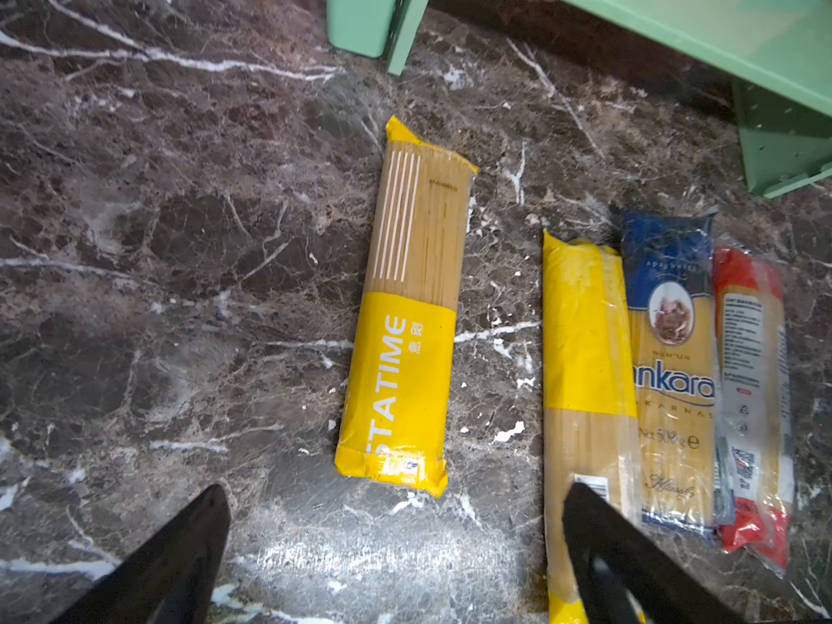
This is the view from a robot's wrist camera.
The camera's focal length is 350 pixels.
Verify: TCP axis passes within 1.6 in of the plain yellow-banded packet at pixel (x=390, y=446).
No.
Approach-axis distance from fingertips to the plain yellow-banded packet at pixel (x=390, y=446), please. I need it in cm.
Roughly 11.2 cm.
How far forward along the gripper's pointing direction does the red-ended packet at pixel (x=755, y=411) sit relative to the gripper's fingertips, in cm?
Roughly 19.4 cm.
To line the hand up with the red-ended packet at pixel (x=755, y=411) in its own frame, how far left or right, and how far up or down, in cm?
35.5 cm to the right and 15.4 cm down.
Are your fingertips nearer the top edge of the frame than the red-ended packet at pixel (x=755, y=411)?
No.
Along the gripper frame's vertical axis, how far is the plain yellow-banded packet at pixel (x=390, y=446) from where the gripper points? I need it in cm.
10.2 cm down.
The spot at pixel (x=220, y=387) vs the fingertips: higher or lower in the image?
Higher.
